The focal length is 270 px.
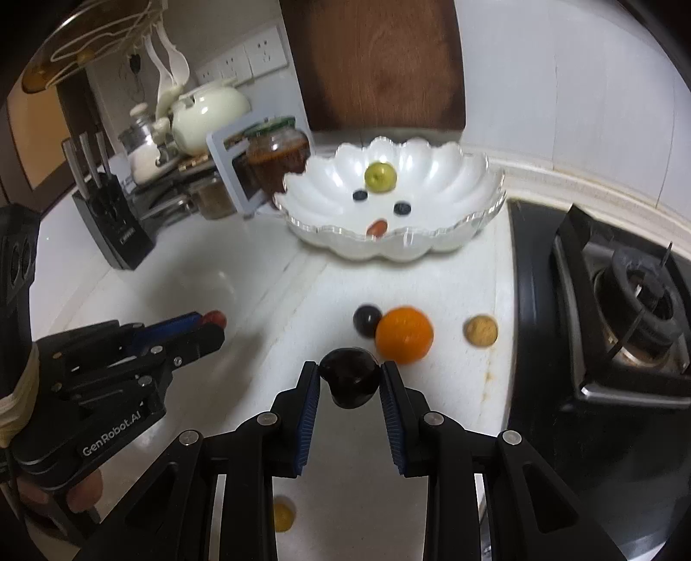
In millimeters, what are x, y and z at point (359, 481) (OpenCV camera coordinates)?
(8, 124, 148)

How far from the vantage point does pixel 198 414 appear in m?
0.201

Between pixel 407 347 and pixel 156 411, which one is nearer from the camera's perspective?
pixel 156 411

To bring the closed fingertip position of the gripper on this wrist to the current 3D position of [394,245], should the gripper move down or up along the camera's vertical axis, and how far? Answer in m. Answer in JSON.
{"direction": "up", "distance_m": 0.080}

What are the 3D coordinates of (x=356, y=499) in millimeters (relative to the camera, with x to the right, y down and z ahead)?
(5, 134, 140)

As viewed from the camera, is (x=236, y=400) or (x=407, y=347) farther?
(x=236, y=400)

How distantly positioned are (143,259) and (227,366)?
16.68 inches

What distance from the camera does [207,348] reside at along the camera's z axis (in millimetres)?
137

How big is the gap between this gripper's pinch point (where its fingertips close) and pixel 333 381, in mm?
18

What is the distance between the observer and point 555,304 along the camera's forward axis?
0.200 meters

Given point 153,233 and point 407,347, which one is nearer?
point 407,347

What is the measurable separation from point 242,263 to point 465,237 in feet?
0.918

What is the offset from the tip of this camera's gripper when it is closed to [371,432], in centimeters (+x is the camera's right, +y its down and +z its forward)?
(1.5, 6.0, 4.2)

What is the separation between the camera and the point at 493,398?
166 millimetres

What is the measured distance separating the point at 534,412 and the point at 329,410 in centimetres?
15.6

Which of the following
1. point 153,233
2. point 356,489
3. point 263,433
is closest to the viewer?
point 263,433

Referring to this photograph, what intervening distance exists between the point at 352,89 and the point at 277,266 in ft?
0.985

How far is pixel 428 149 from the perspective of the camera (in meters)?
0.363

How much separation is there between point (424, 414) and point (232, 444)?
0.060 metres

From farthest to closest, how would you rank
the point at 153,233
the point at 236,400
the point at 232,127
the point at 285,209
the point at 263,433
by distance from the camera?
the point at 153,233 > the point at 232,127 > the point at 285,209 > the point at 236,400 > the point at 263,433

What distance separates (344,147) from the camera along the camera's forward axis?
383mm

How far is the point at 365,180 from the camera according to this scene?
1.194 ft

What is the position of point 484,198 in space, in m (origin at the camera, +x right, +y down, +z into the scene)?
(0.167, -0.121, 0.281)

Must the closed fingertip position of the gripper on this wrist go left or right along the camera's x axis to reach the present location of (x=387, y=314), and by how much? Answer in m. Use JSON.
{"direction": "right", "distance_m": 0.028}

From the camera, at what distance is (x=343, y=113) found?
1.188ft

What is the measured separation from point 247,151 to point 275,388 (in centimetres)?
35.0

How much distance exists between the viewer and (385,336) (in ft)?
0.630
